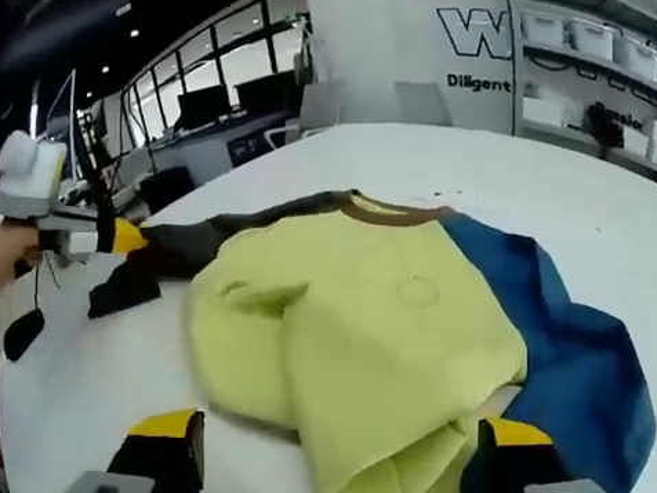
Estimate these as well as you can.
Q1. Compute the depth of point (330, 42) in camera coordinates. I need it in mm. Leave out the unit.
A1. 2015

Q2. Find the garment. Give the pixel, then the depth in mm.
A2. (359, 341), 133 mm

